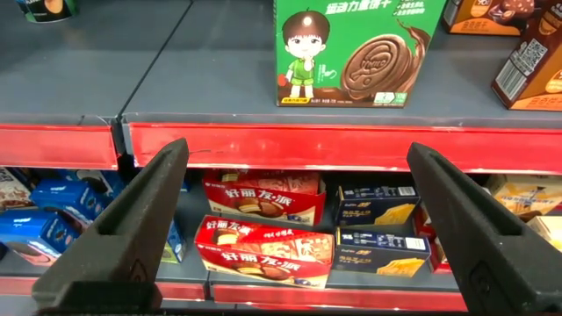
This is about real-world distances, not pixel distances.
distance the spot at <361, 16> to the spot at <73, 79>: 29.4 cm
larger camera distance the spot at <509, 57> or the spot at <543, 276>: the spot at <509, 57>
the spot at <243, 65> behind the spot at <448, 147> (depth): 6.4 cm
